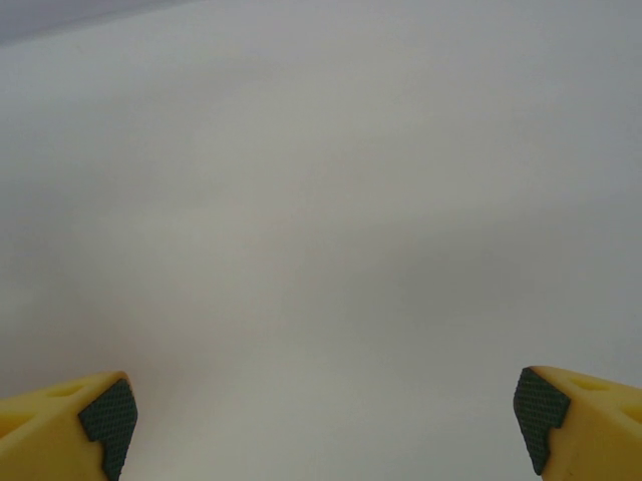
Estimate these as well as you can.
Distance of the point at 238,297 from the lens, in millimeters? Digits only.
287

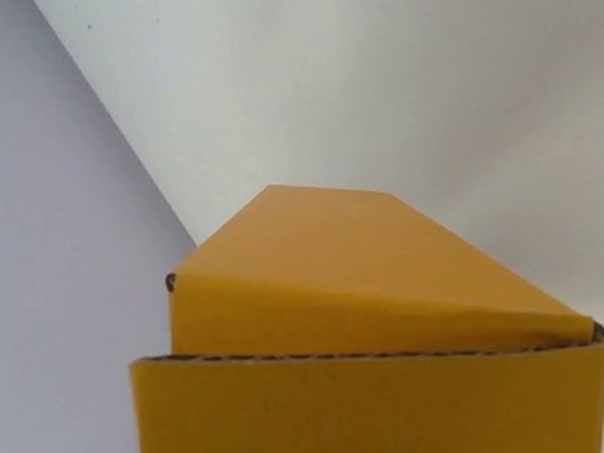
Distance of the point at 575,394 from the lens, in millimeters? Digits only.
53

